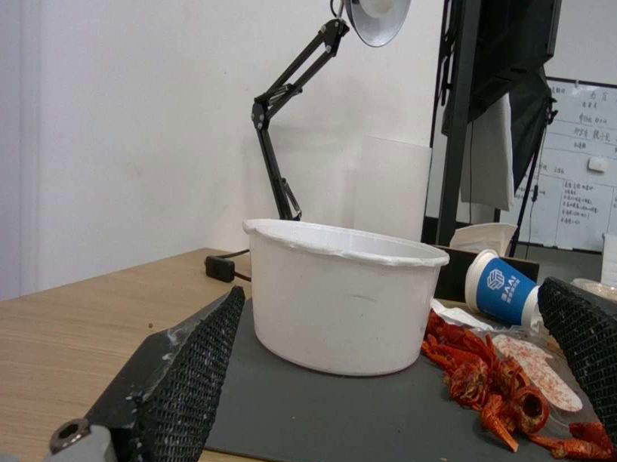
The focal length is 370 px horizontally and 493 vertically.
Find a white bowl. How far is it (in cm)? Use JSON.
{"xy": [340, 295], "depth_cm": 30.7}
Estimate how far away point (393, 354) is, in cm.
34.5
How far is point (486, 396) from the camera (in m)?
0.32
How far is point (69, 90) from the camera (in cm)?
80.8
